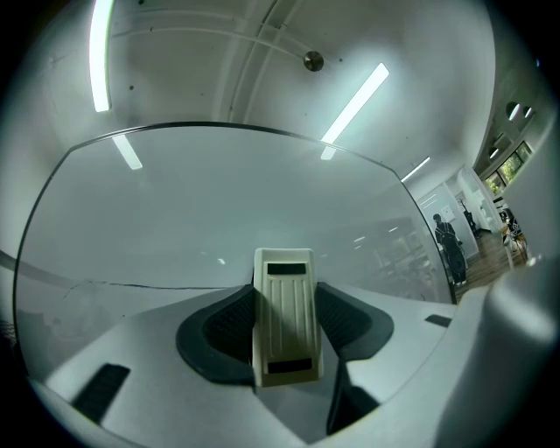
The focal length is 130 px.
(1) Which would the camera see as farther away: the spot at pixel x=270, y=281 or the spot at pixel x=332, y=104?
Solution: the spot at pixel x=332, y=104
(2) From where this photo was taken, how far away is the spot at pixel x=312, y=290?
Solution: 0.3 ft
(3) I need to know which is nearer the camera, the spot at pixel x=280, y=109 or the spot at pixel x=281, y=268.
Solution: the spot at pixel x=281, y=268
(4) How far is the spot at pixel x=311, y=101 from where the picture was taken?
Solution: 5.4 ft
